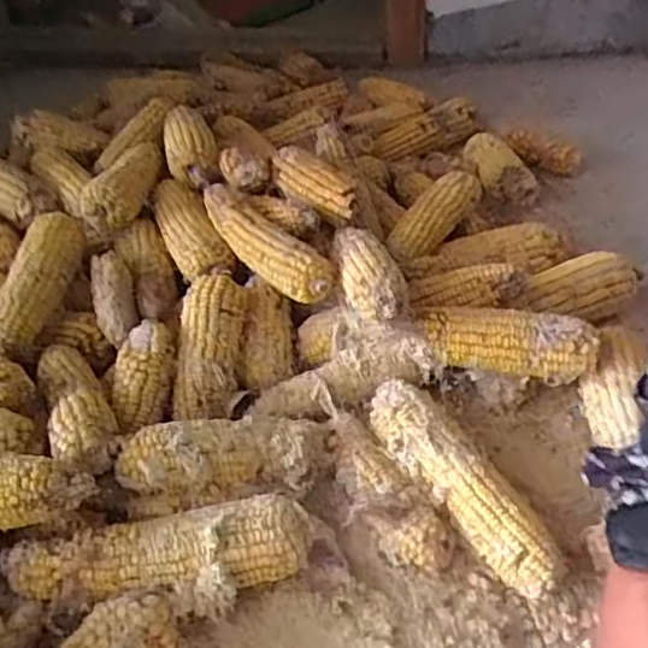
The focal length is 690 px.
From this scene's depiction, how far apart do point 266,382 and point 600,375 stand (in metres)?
0.297

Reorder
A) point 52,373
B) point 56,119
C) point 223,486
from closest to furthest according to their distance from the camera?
point 223,486 → point 52,373 → point 56,119

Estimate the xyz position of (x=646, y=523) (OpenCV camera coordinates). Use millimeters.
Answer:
(137, 85, 291)

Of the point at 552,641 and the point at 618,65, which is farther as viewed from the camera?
the point at 618,65

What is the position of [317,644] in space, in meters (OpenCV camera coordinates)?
(-0.005, 0.227, 0.485)

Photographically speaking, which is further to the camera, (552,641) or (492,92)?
(492,92)

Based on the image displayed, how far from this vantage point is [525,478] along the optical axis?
1.905ft

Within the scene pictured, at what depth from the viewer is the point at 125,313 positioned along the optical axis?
25.81 inches

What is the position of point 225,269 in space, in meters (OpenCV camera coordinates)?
(-0.100, -0.056, 0.701)

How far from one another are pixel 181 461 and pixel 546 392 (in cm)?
33.7

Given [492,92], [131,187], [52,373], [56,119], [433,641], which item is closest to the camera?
[433,641]

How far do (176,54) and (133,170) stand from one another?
0.964m

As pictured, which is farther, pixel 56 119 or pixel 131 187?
pixel 56 119

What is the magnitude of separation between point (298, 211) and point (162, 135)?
0.265m

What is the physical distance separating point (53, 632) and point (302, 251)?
1.215ft

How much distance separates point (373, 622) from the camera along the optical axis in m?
0.493

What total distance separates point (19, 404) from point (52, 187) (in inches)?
13.10

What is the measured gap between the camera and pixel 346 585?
507 millimetres

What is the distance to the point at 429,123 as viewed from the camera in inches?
39.74

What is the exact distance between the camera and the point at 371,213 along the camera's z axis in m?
0.778

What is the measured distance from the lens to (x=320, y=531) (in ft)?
1.697

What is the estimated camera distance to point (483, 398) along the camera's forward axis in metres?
0.638

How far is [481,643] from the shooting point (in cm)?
47.5
